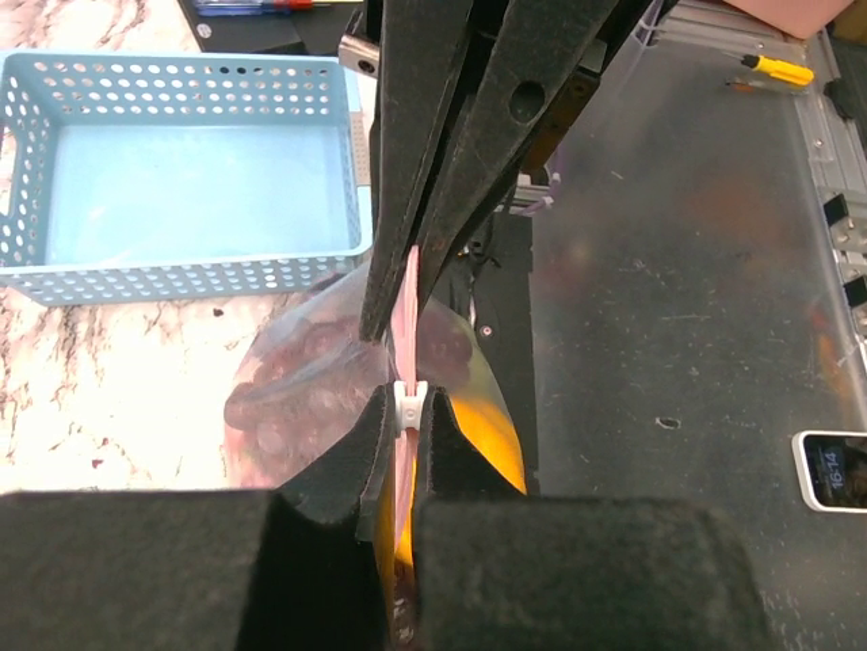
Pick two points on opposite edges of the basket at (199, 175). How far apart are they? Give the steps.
True span ≈ 21.6 cm
Edges: (186, 56), (186, 297)
Span in the image = 297 - 56 = 241 px
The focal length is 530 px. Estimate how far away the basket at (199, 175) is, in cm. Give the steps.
Distance from the camera = focal length × true span / span in the image = 530 × 21.6 / 241 = 47.5 cm
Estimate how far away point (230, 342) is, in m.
0.468
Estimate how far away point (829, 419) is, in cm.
55.0
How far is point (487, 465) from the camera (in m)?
0.090
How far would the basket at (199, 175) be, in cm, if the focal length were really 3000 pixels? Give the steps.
Distance from the camera = focal length × true span / span in the image = 3000 × 21.6 / 241 = 268.9 cm
